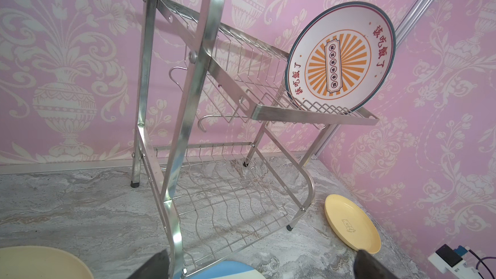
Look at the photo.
> The dish rack @ column 249, row 201: move left or right to align with the gripper?
right
> Which direction on screen, down or up, brings the cream plate @ column 343, row 50 to the dish rack @ column 249, row 201?
down
> Is the cream plate @ column 343, row 50 positioned on the left of my jaws? (Y/N)
N
